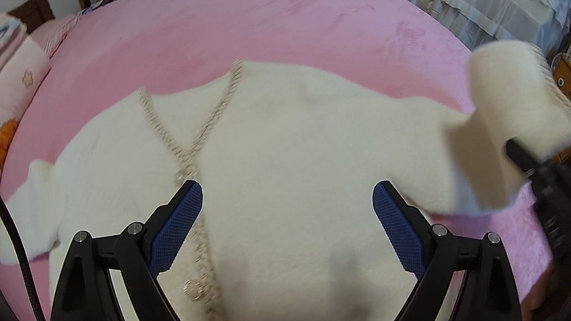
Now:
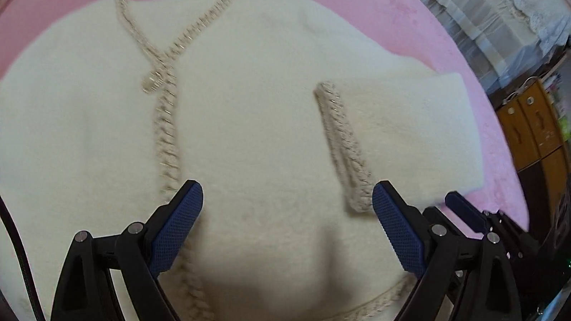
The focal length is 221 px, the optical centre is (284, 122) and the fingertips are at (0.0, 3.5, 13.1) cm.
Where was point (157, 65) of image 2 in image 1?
[182, 164]
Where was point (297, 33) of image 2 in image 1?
[296, 110]
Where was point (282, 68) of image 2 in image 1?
[283, 151]
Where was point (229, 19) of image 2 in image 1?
[236, 108]
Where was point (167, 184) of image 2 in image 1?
[200, 255]
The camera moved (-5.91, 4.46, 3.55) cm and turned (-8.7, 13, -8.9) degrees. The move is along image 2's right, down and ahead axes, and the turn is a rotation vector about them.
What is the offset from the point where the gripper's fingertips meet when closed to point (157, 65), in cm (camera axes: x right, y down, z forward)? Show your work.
Match in image 1: (182, 164)
Lens distortion: too large to triangulate
Depth ≈ 17.9 cm
Right of the camera ≈ -12.0 cm
Down from the camera ≈ -5.4 cm
Offset = (right, down, depth) - fingertips = (-12.0, -5.4, 17.9) - (0.0, 3.5, 13.1) = (-12.0, -8.9, 4.8) cm
If I closed now, would that point be between the fingertips? no
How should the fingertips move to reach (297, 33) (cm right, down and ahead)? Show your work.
Match in image 1: (296, 110)
Lens distortion: small
With the camera's turn undone = (296, 110) rotated by (8.7, -13, 8.9) degrees = (250, 74)
Parallax in x = 250 - 297 = -47 px
Pixels from centre = 250 - 284 = -34 px
Depth = (focal length * move right - pixels from centre * move ahead) / parallax = (221 * (-5.91) - (-34) * 3.55) / (-47) = (-1306.11 - (-120.7)) / (-47) = -1185.41 / (-47) = 25.2 cm
Right of the camera ≈ 1.5 cm
Down from the camera ≈ -11.0 cm
Offset = (right, down, depth) - fingertips = (1.5, -11.0, 25.2) - (0.0, 3.5, 13.1) = (1.5, -14.5, 12.1) cm
If I closed now, would that point be between the fingertips? no
